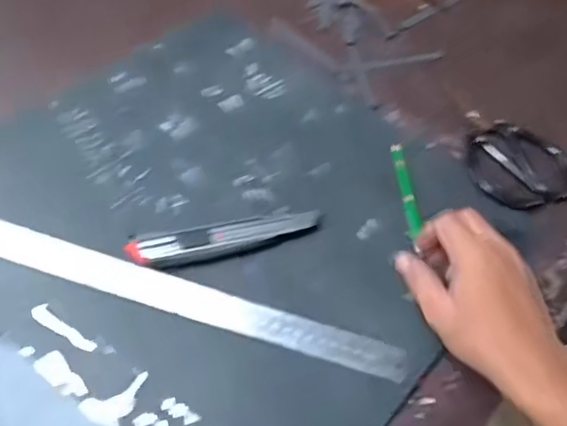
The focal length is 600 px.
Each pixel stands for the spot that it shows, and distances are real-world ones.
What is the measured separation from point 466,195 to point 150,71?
1.205ft

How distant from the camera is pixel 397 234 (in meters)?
0.564

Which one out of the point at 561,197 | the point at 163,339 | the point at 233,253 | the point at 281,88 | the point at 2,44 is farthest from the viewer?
the point at 2,44

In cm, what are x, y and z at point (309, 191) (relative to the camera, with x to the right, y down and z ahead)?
(2.5, -2.1, 58.6)

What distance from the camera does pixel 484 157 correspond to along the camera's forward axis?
0.633 metres

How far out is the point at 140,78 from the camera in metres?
0.658

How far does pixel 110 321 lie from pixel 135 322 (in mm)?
20

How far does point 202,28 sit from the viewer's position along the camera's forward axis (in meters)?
0.744

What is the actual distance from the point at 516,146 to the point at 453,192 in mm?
102

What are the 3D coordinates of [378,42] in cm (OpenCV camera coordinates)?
(11.7, -21.1, 73.3)

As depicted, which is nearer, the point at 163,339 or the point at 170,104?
the point at 163,339

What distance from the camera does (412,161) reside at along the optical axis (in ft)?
2.022

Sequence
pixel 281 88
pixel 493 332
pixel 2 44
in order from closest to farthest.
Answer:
1. pixel 493 332
2. pixel 281 88
3. pixel 2 44

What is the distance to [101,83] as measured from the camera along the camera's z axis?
0.651m

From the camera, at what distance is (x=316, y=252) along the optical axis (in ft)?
1.825

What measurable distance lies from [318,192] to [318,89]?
14.9 centimetres

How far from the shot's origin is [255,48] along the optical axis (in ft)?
2.346

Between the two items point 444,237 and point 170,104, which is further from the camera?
point 170,104

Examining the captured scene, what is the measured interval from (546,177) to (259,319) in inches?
13.19

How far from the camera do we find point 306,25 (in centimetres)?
76.5

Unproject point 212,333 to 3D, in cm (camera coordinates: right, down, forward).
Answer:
(-5.7, 9.7, 48.7)

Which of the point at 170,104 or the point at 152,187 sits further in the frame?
the point at 170,104

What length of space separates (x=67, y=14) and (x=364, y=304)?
0.572 metres
